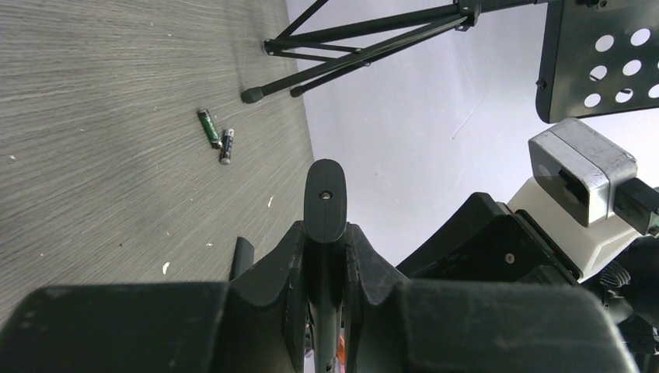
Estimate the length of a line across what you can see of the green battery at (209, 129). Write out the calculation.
True size ≈ 4.3 cm
Edge pixels: (201, 109), (218, 149)
Size in pixels = sqrt((218 - 201)^2 + (149 - 109)^2) = 43 px
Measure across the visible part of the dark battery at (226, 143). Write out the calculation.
True size ≈ 4.1 cm
Edge pixels: (224, 164), (229, 129)
Size in pixels = sqrt((229 - 224)^2 + (164 - 129)^2) = 35 px
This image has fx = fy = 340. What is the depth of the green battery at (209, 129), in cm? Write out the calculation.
Distance from the camera = focal length * true size / size in pixels = 340 * 4.3 / 43 = 34.0 cm
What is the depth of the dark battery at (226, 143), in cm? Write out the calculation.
Distance from the camera = focal length * true size / size in pixels = 340 * 4.1 / 35 = 39.8 cm
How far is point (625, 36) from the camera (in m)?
0.472
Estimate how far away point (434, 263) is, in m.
0.208
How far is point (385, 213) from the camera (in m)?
0.822
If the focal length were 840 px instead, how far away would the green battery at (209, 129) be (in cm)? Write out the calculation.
Distance from the camera = focal length * true size / size in pixels = 840 * 4.3 / 43 = 84.0 cm
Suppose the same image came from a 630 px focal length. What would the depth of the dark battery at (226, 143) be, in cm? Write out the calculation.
Distance from the camera = focal length * true size / size in pixels = 630 * 4.1 / 35 = 73.8 cm
